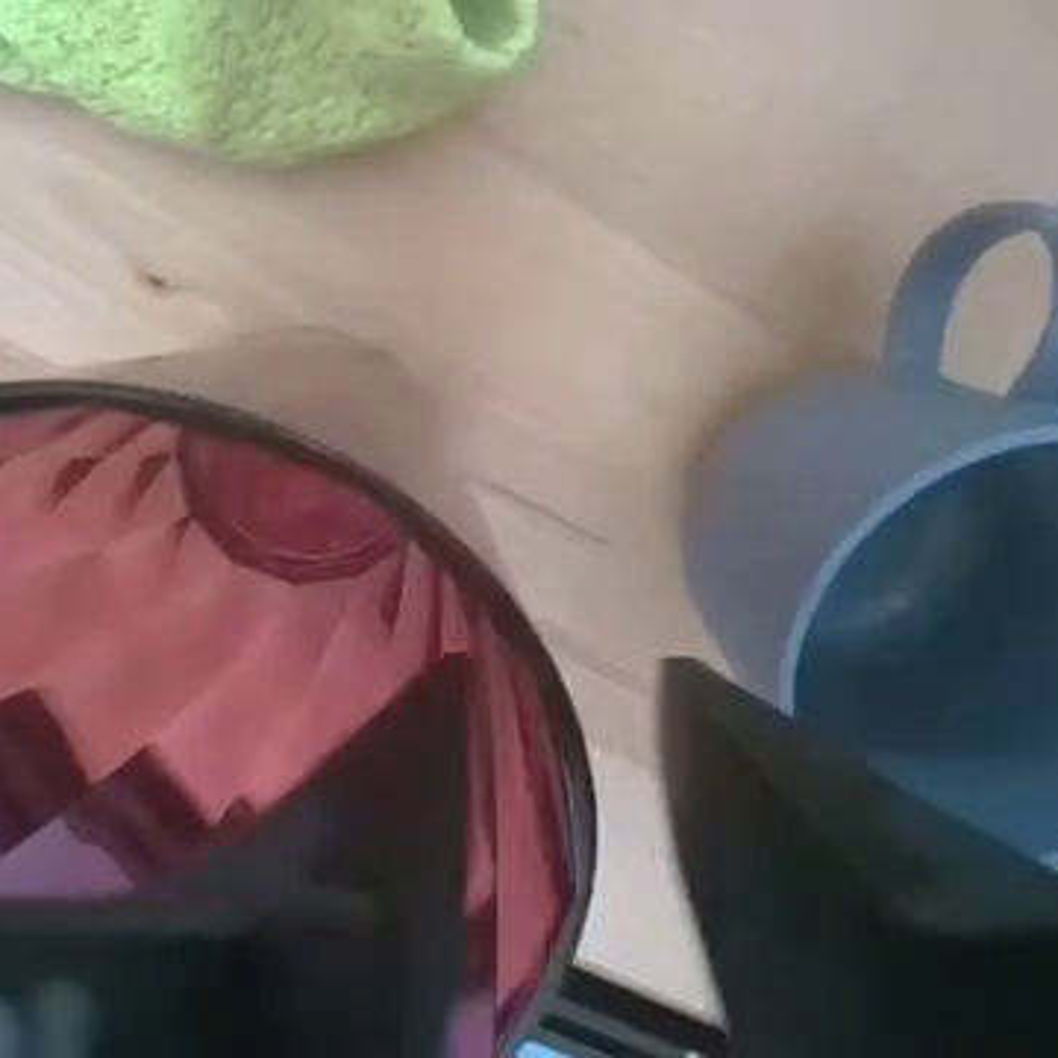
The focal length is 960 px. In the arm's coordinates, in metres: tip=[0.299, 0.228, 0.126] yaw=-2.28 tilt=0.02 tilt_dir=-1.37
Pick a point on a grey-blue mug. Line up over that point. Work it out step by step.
Grey-blue mug: pixel (1021, 589)
Spot straight below the gripper: (525, 411)
Offset right in the picture ≈ 0.113 m
Offset up in the picture ≈ -0.033 m
Picture right, in the arm's axes = (cos(yaw), sin(yaw)) = (cos(-2.28), sin(-2.28)) = (-0.651, -0.759)
Picture up, in the arm's axes = (-sin(yaw), cos(yaw)) = (0.759, -0.651)
Move = offset right · picture right + offset up · picture up = 0.113 · (-0.651, -0.759) + (-0.033) · (0.759, -0.651) = (-0.099, -0.064) m
Goal = tip + move = (0.299, 0.228) + (-0.099, -0.064) = (0.200, 0.164) m
Length of the move = √((-0.099)² + (-0.064)²) = 0.118 m
Already lined up (within 0.02 m)? 0.118 ≥ 0.02, so no
